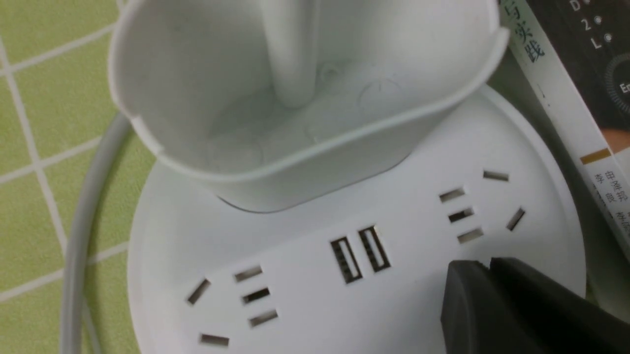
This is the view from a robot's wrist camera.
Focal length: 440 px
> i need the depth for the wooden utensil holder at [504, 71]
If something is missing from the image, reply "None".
None
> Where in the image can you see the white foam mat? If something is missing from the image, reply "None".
None
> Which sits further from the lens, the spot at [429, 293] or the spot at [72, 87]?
The more distant is the spot at [72, 87].
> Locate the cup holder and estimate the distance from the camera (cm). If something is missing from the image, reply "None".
[197, 98], 11.1 centimetres
